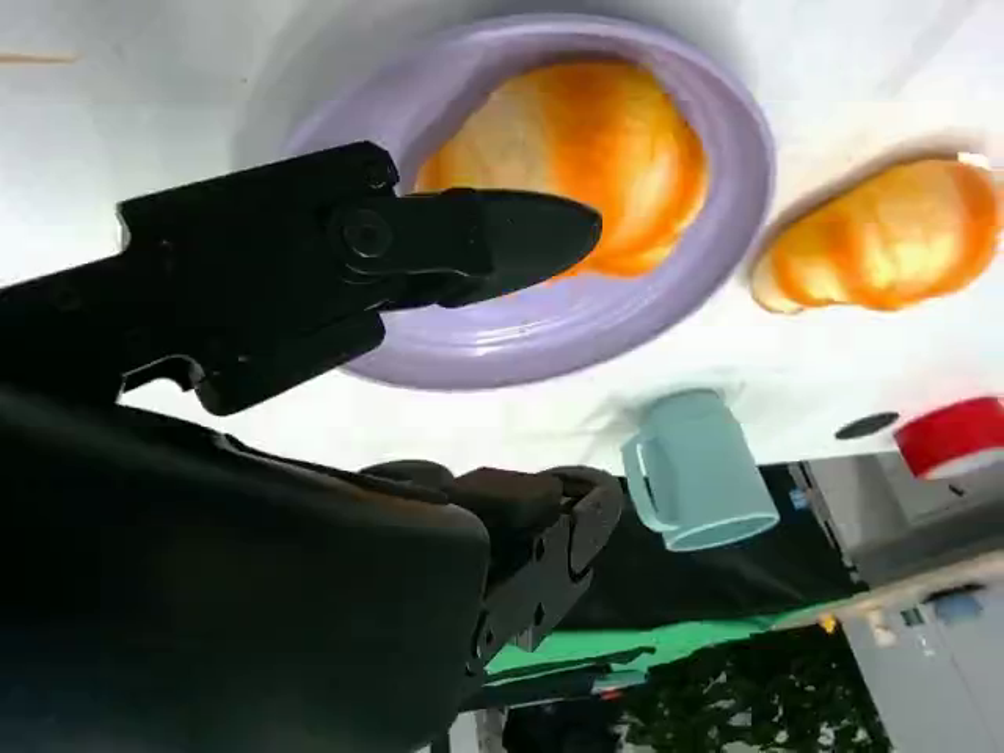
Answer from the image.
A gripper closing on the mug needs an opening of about 9 centimeters.
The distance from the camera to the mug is 40 centimeters.
